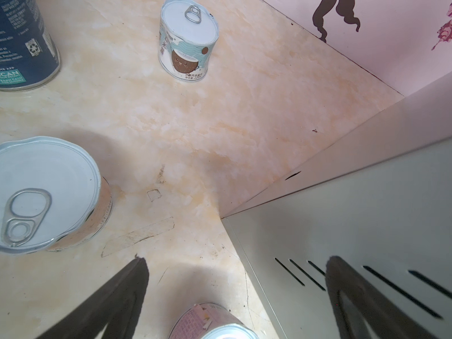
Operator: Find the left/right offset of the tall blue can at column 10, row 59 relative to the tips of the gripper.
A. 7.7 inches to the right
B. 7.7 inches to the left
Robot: B. 7.7 inches to the left
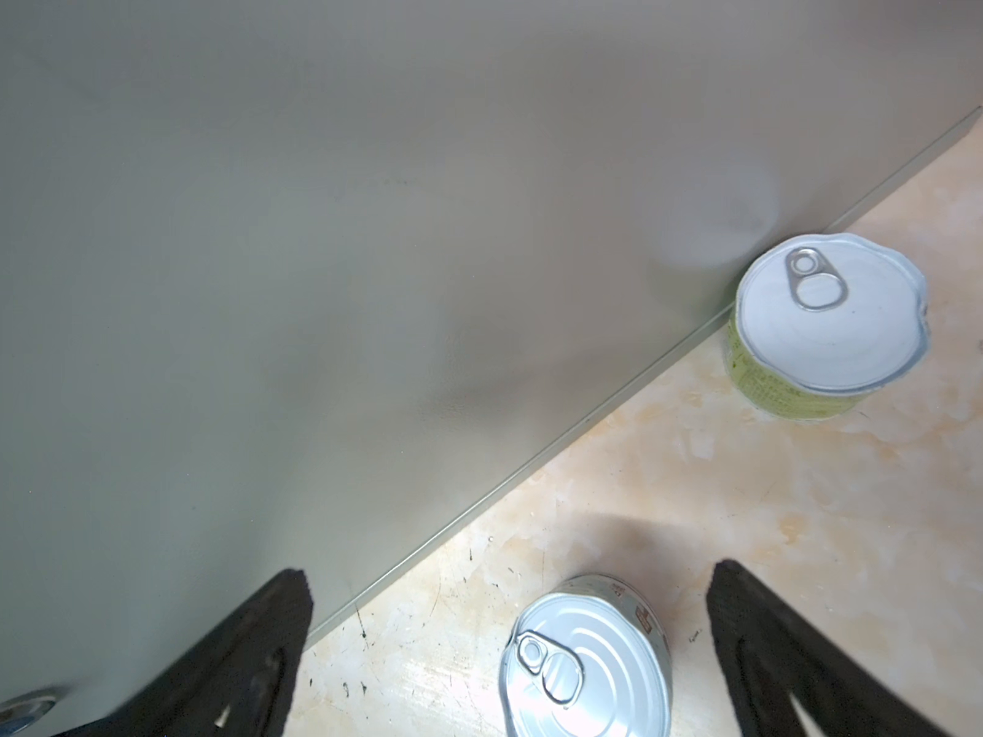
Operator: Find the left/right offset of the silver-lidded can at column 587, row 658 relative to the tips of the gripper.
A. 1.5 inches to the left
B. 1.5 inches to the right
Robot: B. 1.5 inches to the right
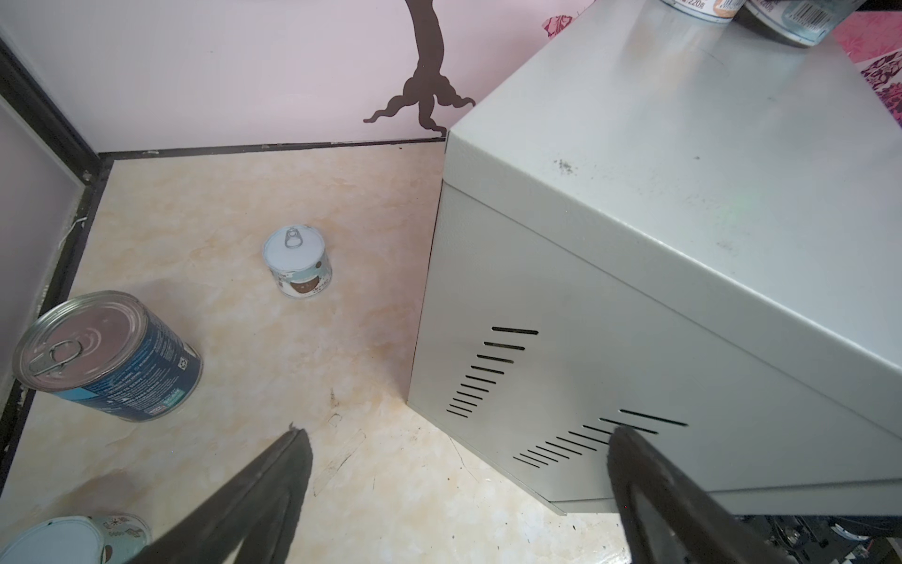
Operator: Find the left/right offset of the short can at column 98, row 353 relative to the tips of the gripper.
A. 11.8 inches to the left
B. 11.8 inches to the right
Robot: A. 11.8 inches to the left
